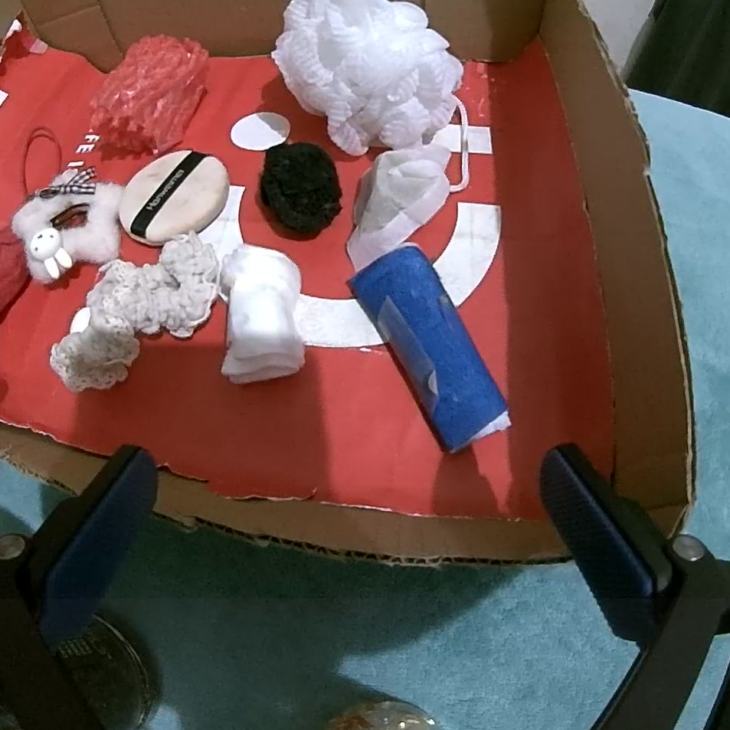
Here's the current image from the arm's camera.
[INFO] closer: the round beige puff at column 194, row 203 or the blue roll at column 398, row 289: The blue roll
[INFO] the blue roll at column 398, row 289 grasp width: 2.5 cm
